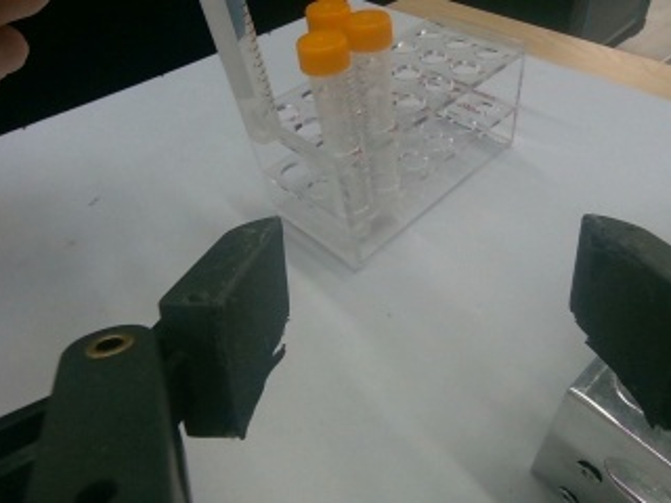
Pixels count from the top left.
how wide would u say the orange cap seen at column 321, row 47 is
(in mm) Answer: 19
